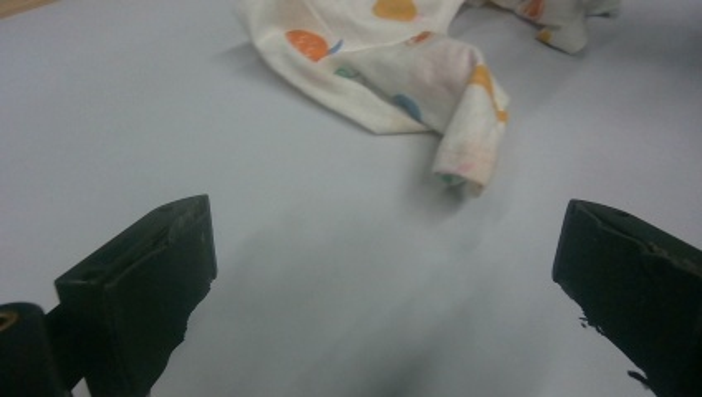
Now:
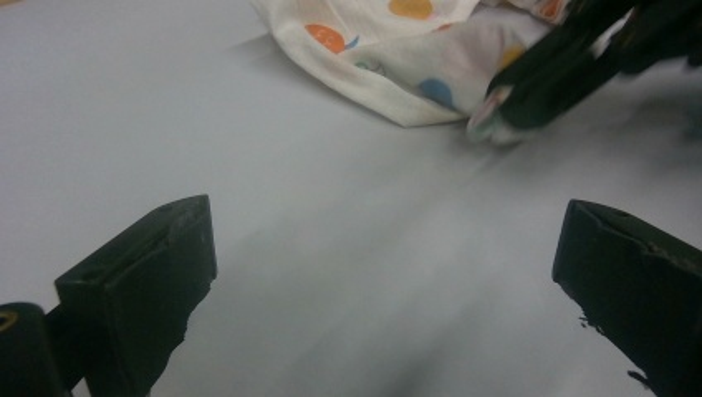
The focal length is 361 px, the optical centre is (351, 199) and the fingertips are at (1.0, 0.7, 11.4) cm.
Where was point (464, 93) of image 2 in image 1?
[430, 110]
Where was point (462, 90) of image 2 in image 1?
[428, 107]
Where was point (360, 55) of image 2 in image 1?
[339, 62]
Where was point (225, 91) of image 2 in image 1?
[213, 100]
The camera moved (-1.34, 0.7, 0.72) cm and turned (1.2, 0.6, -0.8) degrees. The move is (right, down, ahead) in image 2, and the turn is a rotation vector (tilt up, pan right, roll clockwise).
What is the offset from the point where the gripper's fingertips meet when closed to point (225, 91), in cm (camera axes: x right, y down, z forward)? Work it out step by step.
Same point in image 1: (213, 100)
Lens distortion: small
With the camera's turn undone = (213, 100) rotated by (-1.2, -0.6, 0.8) degrees = (211, 106)
Shift in y = 106 − 91 = 15 px
Pixels from centre = 106 − 199 = -93 px
Depth = (focal length × move down − pixels from centre × move ahead) / shift = (361 × 0.7 − (-93) × 0.72) / 15 = (252.7 − (-66.96)) / 15 = 319.66 / 15 = 21.3 cm
Right of the camera = (x − centre x) × depth / focal length = (225 − 351) × 21.3 / 361 = -7.4 cm
Down from the camera = (y − centre y) × depth / focal length = (91 − 199) × 21.3 / 361 = -6.4 cm
Offset = (right, down, depth) − fingertips = (-7.4, -6.4, 21.3) − (1.0, 0.7, 11.4) = (-8.4, -7.1, 9.9) cm
Would the fingertips close on that exact spot? no
